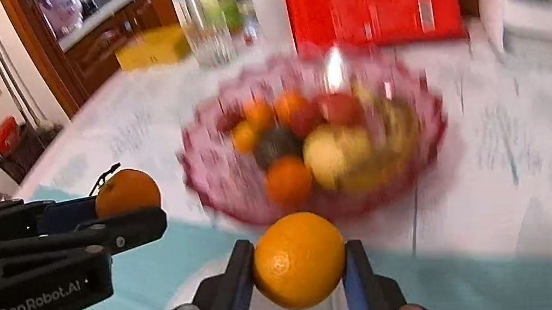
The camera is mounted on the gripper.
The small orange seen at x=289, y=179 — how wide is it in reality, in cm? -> About 4.3 cm
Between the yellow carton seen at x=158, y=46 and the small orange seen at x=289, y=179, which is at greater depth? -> The yellow carton
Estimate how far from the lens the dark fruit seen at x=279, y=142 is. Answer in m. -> About 0.338 m
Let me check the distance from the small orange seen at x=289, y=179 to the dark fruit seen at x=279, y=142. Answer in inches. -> About 2.2 in
